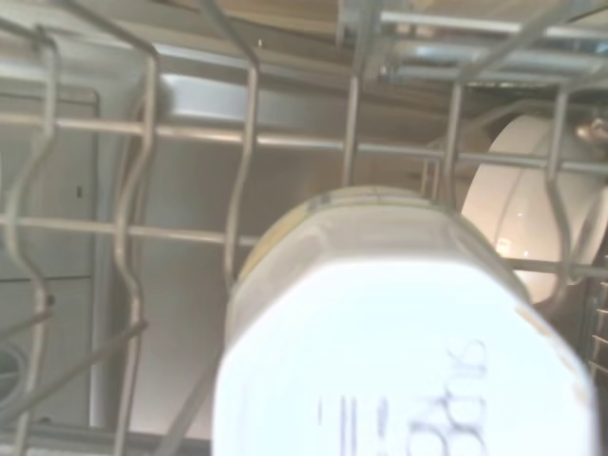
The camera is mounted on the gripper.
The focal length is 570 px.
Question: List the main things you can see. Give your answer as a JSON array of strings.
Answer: ["wire rack", "white object with dark markings", "white rounded dish"]

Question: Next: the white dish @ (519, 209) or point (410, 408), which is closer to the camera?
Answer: point (410, 408)

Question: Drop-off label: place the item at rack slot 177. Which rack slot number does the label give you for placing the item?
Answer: The label says to place the item at rack slot 177.

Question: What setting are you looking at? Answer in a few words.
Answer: The inside of a dishwasher

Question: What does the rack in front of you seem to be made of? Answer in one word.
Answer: Metal

